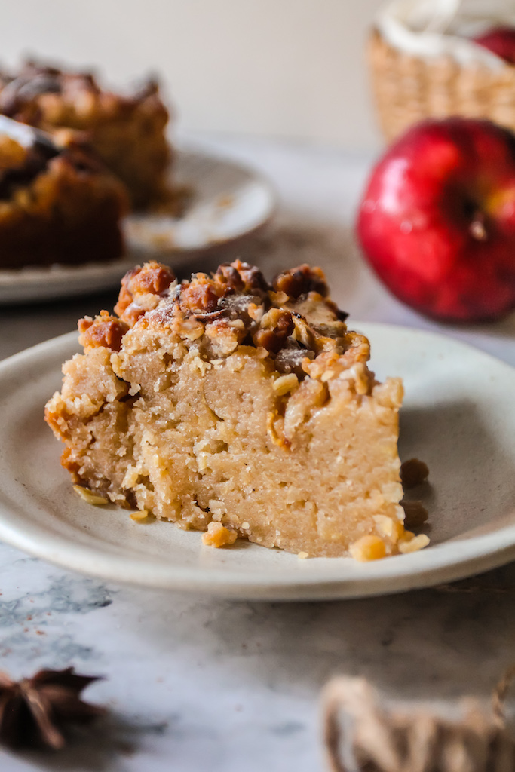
the slice of cake seen at (237,415), width
Use m.
About 0.078 m.
Measure the slice of cake seen at (237,415) for me, longest side. Use m.
About 0.110 m.
Could you estimate how far the slice of cake seen at (237,415) is from the camera in m?
About 0.344 m.
